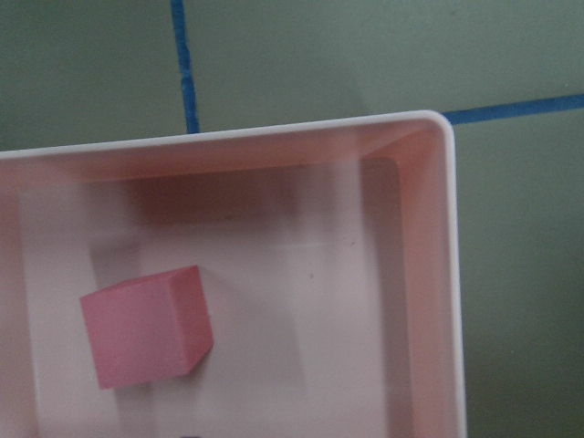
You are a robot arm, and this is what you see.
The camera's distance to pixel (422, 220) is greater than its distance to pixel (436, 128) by 4.7 centimetres.
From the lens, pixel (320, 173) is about 31.9 centimetres away.
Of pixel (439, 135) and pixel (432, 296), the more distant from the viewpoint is pixel (432, 296).
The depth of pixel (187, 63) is 32.8 centimetres.
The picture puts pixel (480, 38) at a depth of 30.7 centimetres.
